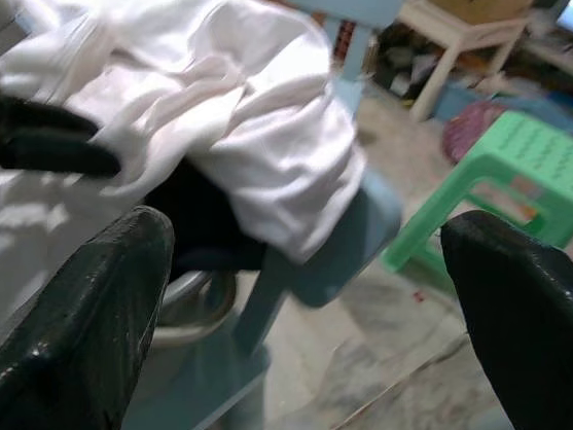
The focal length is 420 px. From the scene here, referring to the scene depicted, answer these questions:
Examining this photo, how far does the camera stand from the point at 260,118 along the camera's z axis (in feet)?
1.037

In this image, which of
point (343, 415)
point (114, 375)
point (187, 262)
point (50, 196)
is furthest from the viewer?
point (343, 415)

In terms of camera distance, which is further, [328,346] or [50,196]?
[328,346]

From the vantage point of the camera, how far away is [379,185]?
36.5 cm

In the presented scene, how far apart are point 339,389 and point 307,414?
8.9 cm

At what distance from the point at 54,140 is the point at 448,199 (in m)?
0.879

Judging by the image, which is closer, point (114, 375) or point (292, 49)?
point (114, 375)

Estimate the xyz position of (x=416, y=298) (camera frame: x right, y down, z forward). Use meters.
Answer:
(0.331, 0.215, 1.090)

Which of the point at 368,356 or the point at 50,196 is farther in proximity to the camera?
the point at 368,356

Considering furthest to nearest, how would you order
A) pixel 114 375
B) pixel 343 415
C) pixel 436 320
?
1. pixel 436 320
2. pixel 343 415
3. pixel 114 375

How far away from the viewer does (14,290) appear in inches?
9.56

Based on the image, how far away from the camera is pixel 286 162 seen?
0.313 metres

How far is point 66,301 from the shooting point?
60 mm

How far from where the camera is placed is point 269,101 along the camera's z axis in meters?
0.324

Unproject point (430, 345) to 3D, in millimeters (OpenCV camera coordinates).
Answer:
(340, 308, 1011)

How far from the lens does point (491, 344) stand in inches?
3.38

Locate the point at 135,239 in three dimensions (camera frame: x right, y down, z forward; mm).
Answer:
(-28, 4, 78)

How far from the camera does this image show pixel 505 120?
3.162 ft

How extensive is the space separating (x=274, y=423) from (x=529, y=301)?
86.7 centimetres

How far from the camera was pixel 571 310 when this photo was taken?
64 mm

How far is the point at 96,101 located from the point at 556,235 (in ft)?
2.979

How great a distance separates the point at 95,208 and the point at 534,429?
0.259 m

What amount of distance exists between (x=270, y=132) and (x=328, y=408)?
0.735 m
